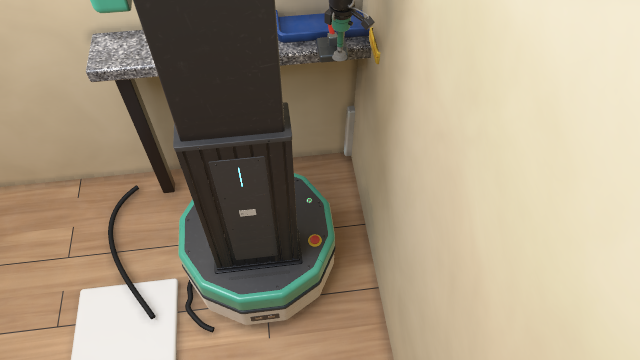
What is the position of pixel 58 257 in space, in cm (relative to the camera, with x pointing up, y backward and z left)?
(-30.3, -204.9, 102.3)

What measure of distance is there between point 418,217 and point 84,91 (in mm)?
1291

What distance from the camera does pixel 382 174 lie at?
168.7 centimetres

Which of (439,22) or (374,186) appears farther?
(374,186)

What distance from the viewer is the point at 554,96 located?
620 millimetres

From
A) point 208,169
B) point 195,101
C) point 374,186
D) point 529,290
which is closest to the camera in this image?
point 529,290

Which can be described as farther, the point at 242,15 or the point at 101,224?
the point at 101,224

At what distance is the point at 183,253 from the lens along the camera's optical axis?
1785 mm

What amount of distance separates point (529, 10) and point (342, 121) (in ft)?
5.039

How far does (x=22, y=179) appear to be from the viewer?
2218 mm

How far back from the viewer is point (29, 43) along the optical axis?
5.493ft

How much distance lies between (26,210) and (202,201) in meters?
1.188

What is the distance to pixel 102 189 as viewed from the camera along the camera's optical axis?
223.4 cm

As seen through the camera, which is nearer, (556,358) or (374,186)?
(556,358)

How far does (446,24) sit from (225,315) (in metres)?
1.318

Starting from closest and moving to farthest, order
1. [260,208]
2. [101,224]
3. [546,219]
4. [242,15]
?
[546,219], [242,15], [260,208], [101,224]

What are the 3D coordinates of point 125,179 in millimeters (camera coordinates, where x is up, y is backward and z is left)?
(2, -2264, 841)

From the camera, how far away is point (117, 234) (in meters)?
2.109

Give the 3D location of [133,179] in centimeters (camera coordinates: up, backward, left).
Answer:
(0.2, -226.4, 80.7)

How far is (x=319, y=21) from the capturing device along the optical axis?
5.589 ft

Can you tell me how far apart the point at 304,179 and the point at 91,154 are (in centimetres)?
90.3

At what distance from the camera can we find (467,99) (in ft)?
2.932

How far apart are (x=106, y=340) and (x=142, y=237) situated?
42.6 centimetres
